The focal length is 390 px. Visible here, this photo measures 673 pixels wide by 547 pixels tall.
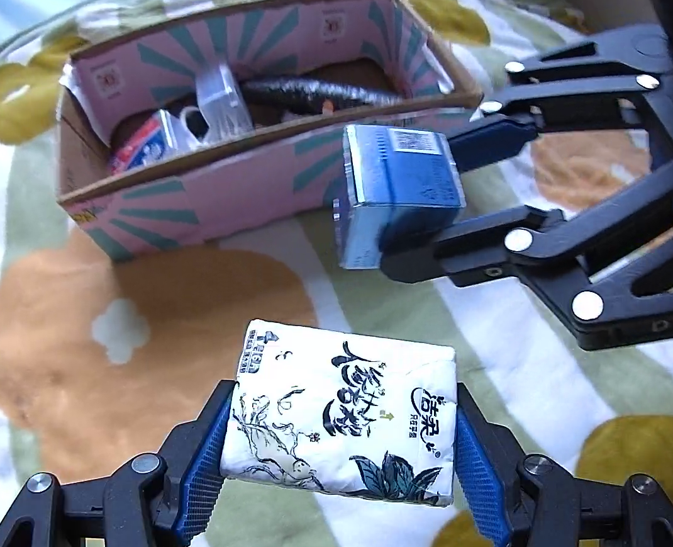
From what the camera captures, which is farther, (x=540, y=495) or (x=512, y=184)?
(x=512, y=184)

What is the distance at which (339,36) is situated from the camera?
0.33 metres

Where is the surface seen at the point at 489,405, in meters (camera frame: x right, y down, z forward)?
(0.101, 0.084, 0.228)

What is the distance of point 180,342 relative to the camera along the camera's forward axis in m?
0.24

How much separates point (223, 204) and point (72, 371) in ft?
0.52

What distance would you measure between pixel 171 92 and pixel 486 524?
393 millimetres

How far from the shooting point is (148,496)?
6.6cm

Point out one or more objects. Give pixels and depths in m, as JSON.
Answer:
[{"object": "pink cardboard box", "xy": [217, 202], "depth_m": 0.247}, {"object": "white tissue pack", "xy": [343, 416], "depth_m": 0.099}]

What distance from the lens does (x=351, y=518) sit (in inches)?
7.46

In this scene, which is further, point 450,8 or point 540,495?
point 450,8

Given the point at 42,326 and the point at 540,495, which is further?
the point at 42,326

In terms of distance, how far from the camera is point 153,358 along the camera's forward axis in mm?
230

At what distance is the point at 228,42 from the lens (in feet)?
0.99

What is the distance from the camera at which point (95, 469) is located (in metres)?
0.19

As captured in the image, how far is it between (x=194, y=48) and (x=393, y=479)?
36.1 centimetres

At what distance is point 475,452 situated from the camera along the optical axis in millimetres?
84

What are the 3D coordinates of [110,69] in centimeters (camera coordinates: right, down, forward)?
(-20.1, -19.0, 26.9)

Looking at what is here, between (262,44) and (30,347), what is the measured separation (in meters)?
0.33
